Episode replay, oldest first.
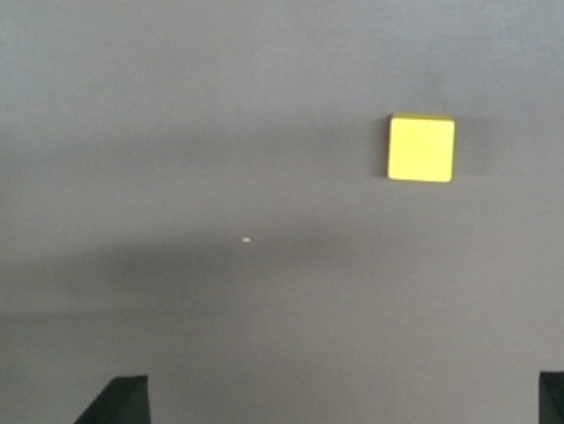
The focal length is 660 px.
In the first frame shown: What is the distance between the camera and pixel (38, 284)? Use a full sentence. The distance between the lens and pixel (38, 284) is 25.5 in.
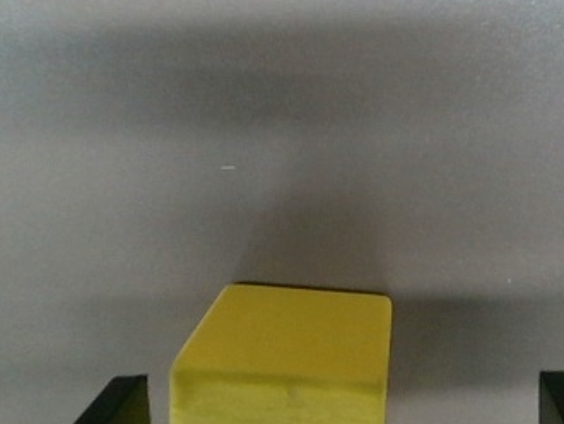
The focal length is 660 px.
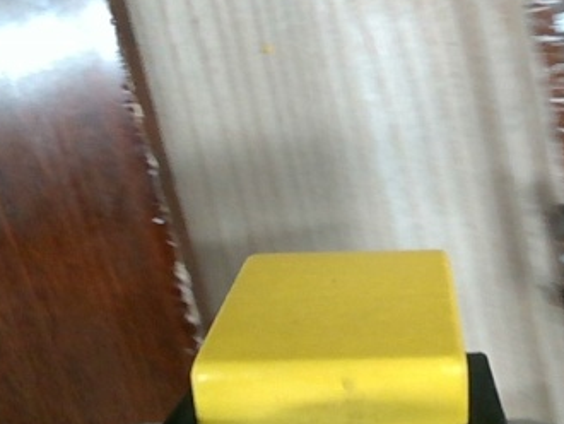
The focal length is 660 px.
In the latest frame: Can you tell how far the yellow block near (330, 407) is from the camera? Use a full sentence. The z-distance from the camera to the yellow block near (330, 407) is 4.9 in.
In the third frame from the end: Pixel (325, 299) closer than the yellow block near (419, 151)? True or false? false
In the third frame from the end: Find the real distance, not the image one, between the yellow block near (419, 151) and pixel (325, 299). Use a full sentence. Measured in 3D, the distance from the yellow block near (419, 151) to pixel (325, 299) is 6.7 in.
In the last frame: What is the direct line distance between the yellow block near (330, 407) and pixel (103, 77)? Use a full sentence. Going straight from the yellow block near (330, 407) to pixel (103, 77) covers 5.1 in.
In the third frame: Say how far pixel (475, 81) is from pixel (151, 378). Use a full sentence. The vector from pixel (475, 81) to pixel (151, 378) has a length of 6.6 in.
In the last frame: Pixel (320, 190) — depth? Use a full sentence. From the look of it, pixel (320, 190) is 11.6 in from the camera.
